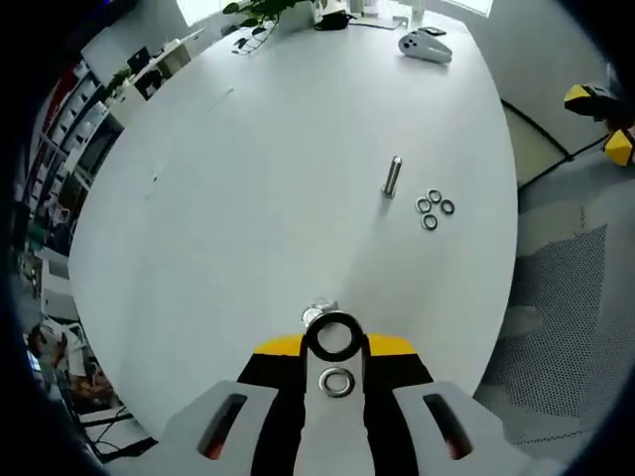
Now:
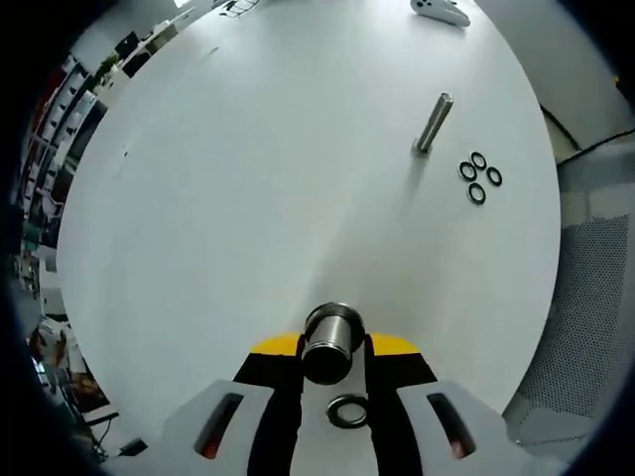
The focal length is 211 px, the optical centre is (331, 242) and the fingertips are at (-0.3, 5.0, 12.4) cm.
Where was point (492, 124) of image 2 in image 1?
[453, 163]
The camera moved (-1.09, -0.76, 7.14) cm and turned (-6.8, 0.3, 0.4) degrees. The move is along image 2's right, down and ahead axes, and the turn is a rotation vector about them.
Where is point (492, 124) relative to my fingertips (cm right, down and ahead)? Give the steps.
Match in image 1: (453, 163)
Lens distortion: too large to triangulate
Depth ≈ 15.0 cm
Right of the camera ≈ 17.5 cm
Down from the camera ≈ -12.8 cm
Offset = (right, down, depth) - fingertips = (17.5, -12.8, 15.0) - (-0.3, 5.0, 12.4) = (17.8, -17.8, 2.6) cm
Is that point where the fingertips would close? no
